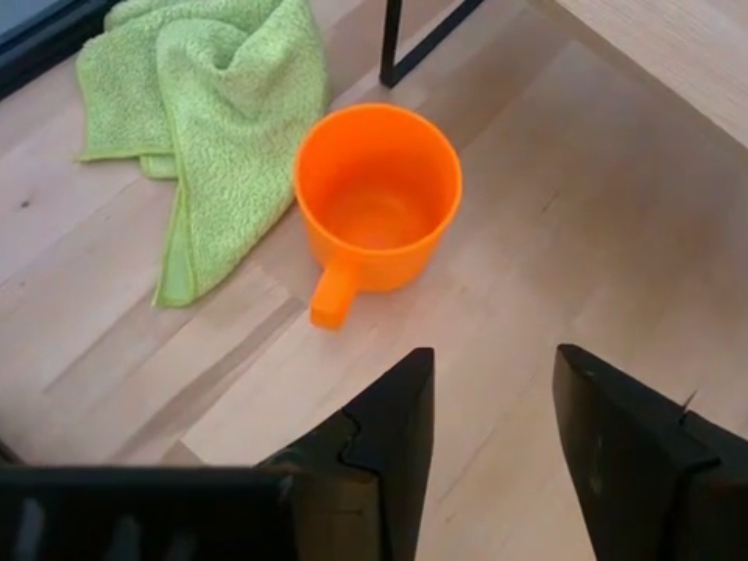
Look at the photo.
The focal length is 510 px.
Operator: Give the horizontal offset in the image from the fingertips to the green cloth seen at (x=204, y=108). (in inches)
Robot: left 6.3 inches
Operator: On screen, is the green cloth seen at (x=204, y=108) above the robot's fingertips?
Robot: yes
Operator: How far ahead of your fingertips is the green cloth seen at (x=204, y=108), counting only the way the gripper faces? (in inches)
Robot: ~9.4 inches
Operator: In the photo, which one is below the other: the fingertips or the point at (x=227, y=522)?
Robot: the point at (x=227, y=522)
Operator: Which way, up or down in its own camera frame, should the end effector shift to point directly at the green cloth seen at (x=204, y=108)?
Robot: up
